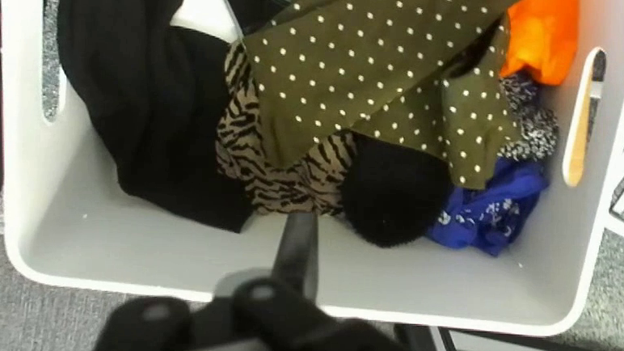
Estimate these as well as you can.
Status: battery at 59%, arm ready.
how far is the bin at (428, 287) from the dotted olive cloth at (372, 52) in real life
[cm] 17.7 centimeters
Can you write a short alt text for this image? A dark gripper reaches over a white plastic container holding a mix of plain and patterned fabrics.
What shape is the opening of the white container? It is roughly rectangular with rounded corners.
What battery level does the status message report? The status message reports a battery level of 59%.
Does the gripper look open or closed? It is hard to tell, because the gripper is dark and blurry at the bottom of the photo.
